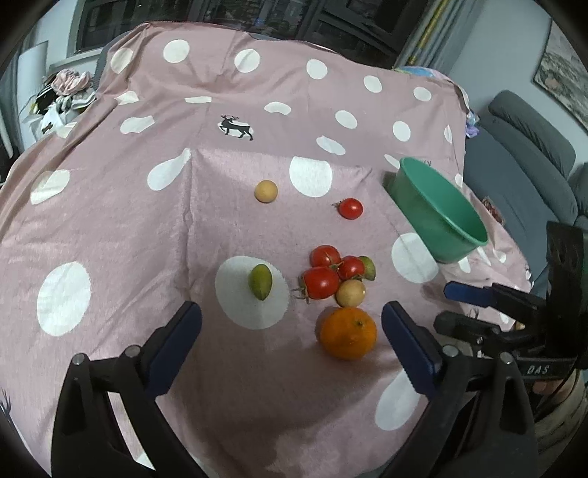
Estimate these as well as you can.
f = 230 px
[request] After rotating the image 180 degrees, is the lone tomato at (350, 208) on the left or right of the lone green fruit at (261, 282)?
A) right
B) left
[reply] B
[request] Scanning the photo bottom row first and moving up, which gets encountered later, the lone tomato at (350, 208) or the lone green fruit at (261, 282)?
A) the lone green fruit
B) the lone tomato
[reply] B
[request] Rotate the picture 90 degrees clockwise. Does the lone tomato at (350, 208) end up above or below the lone green fruit at (261, 282)?
A) below
B) above
[reply] A
[request] For which would a laser rangefinder at the camera measure a shorter light flight time: the lone tomato at (350, 208) or the lone green fruit at (261, 282)?
A) the lone tomato
B) the lone green fruit
[reply] B
